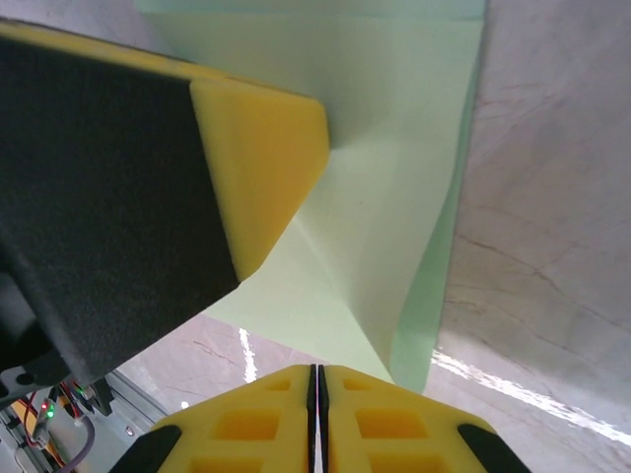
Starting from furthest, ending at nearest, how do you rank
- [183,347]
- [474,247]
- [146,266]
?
[183,347], [474,247], [146,266]

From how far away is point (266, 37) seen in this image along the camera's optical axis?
9.3cm

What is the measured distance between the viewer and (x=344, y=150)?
94 mm

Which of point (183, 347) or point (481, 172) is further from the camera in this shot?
point (183, 347)

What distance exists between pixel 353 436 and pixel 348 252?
2.16 inches

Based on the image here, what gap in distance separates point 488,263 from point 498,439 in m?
0.04

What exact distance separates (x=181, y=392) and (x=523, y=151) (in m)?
0.23

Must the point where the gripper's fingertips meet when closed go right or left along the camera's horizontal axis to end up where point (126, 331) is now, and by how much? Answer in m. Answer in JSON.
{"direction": "left", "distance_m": 0.034}

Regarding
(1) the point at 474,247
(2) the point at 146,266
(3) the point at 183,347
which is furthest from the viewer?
(3) the point at 183,347

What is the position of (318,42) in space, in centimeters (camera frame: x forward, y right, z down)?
(8.5, 0.2, -4.3)

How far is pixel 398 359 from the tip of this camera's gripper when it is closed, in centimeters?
3.3

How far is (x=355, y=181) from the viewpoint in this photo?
0.315 feet

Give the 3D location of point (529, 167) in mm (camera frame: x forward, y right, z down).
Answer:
(72, 41, -13)

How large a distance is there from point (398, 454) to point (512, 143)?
58mm

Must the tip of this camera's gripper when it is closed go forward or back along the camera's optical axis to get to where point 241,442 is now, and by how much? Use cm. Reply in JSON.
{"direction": "back", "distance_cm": 3.5}

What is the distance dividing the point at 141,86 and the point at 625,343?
0.10 metres

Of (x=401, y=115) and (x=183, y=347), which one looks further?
(x=183, y=347)

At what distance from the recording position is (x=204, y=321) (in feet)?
0.57

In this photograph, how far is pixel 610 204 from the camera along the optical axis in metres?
0.07

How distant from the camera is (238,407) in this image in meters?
0.07

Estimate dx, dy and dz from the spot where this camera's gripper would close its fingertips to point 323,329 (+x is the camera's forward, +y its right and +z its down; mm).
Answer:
(36, 3, -5)

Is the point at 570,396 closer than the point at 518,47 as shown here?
No

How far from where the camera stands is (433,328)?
0.335ft

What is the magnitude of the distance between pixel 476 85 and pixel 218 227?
5.4 cm

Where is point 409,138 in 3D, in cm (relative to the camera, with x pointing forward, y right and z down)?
(8.3, 2.1, -2.1)

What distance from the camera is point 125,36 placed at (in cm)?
12.2

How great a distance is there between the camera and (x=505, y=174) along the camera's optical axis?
0.07 m
